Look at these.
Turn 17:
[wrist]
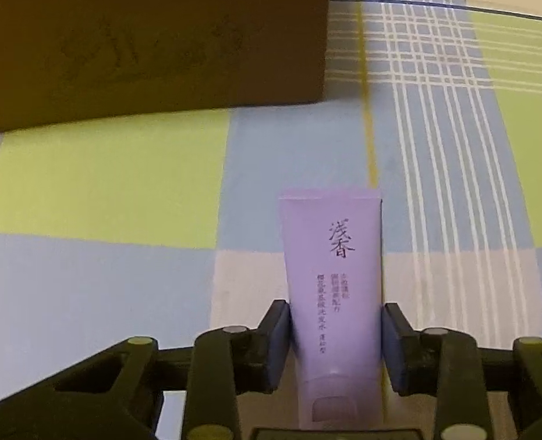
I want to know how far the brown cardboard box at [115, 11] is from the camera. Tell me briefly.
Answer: Estimated at 157 mm.
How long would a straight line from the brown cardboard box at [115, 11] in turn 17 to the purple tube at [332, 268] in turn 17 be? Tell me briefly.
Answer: Roughly 133 mm.
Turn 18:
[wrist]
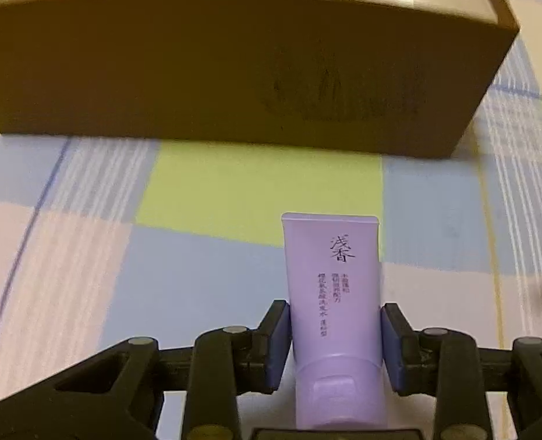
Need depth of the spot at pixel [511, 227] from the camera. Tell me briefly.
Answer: Approximately 252 mm.
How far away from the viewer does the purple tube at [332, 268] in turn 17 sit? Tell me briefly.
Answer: The depth is 136 mm.
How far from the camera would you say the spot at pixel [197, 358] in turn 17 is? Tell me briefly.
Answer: 89 mm from the camera.
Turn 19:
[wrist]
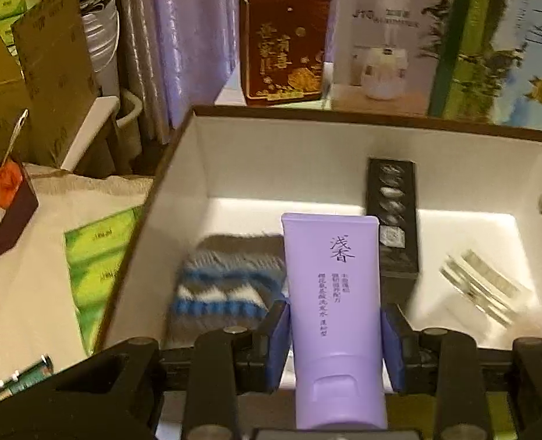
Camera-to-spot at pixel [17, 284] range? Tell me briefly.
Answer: Estimated at 731 mm.
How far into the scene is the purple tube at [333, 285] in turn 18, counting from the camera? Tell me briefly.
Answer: 146 mm or so.
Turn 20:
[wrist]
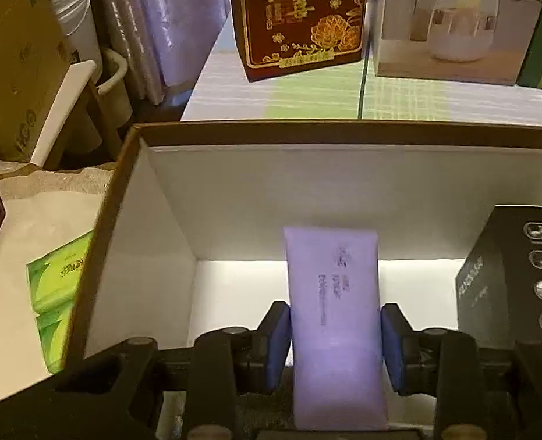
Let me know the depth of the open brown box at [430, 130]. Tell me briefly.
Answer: It's 168 mm away.
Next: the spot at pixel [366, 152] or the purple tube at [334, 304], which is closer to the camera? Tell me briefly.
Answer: The purple tube at [334, 304] is the nearer one.
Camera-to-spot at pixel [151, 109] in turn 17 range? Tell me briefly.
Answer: It's about 222 mm away.
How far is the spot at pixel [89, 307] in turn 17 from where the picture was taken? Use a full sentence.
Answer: The spot at pixel [89, 307] in turn 17 sits about 184 mm away.
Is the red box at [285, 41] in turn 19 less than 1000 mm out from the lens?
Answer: yes
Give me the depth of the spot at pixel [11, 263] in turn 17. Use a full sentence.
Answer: The spot at pixel [11, 263] in turn 17 sits about 196 mm away.
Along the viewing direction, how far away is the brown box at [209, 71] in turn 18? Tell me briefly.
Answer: Somewhere near 227 mm.
